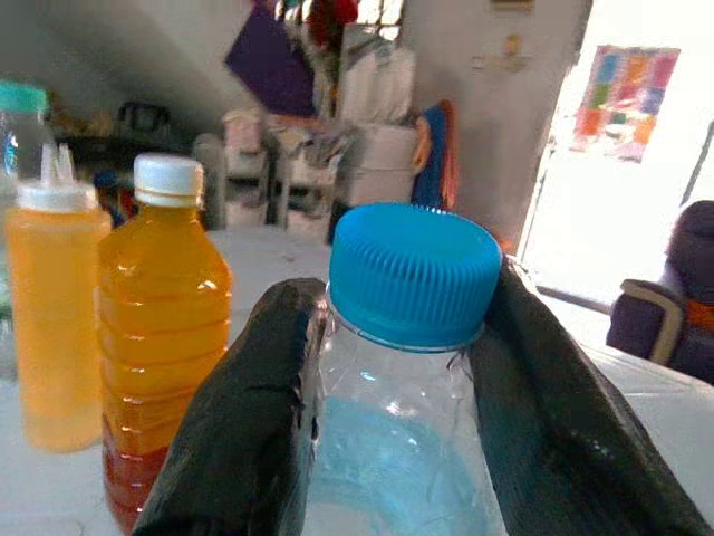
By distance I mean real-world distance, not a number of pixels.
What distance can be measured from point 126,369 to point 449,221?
7.00 inches

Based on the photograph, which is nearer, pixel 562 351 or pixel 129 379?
pixel 562 351

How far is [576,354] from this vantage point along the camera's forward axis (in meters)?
0.065

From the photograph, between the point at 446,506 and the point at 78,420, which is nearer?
the point at 446,506

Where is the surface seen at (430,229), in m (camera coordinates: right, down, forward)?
(0.013, -0.006, 0.080)

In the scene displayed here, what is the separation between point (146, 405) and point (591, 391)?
8.01 inches

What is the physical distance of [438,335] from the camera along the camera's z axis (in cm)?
7.3

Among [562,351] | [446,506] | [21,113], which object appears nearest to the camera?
[562,351]

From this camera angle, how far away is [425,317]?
71 mm

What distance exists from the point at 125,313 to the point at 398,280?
16.6 cm

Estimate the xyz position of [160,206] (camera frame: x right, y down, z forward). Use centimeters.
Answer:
(-8.8, -2.5, 20.2)

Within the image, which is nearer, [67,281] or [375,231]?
[375,231]

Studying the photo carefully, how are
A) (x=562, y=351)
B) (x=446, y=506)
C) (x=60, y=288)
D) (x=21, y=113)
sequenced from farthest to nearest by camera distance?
(x=21, y=113), (x=60, y=288), (x=446, y=506), (x=562, y=351)

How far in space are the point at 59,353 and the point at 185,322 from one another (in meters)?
0.108

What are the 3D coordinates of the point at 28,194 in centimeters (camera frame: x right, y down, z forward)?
(-17.6, -3.7, 24.2)

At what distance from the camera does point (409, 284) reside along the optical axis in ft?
0.228

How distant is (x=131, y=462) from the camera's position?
0.712 ft

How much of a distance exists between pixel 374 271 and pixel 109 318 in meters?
0.172

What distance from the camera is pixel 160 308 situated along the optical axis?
197mm

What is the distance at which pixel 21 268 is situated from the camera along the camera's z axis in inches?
9.44

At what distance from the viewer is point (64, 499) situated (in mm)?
251

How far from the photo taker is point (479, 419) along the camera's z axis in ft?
0.277
